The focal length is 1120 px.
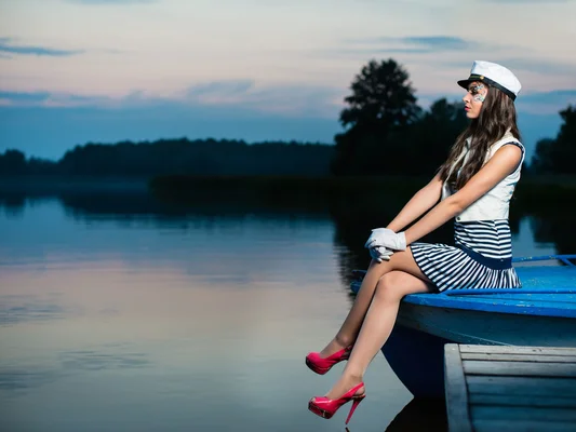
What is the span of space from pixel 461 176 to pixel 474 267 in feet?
1.49

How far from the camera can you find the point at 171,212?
1245 inches

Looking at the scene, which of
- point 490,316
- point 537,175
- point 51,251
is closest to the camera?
point 490,316

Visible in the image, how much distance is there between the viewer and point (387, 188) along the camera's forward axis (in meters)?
54.6

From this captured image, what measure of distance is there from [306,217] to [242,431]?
2199 centimetres

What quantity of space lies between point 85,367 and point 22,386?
1.90 ft

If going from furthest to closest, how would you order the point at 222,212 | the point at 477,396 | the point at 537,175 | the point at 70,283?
the point at 537,175
the point at 222,212
the point at 70,283
the point at 477,396

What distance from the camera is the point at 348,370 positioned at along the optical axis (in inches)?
195

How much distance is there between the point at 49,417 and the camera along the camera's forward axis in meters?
5.40

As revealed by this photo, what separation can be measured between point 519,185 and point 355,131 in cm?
3117

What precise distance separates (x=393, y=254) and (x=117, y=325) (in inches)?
148

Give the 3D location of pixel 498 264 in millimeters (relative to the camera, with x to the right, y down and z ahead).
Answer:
(985, 225, 5225)

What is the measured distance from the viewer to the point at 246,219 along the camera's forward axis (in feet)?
86.1

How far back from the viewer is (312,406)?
4.92m

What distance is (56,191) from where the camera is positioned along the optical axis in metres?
76.6

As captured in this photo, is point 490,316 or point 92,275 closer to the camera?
point 490,316

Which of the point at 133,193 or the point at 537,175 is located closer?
the point at 537,175

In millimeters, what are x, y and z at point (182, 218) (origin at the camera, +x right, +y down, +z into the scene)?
(-2530, 65, 26748)

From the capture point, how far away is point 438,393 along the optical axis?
18.9 ft

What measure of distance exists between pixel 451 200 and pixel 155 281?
6.71m

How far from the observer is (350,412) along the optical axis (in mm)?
5088

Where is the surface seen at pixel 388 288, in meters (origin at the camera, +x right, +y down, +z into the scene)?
(0.45, 0.33, 5.06)

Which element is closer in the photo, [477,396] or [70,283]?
[477,396]
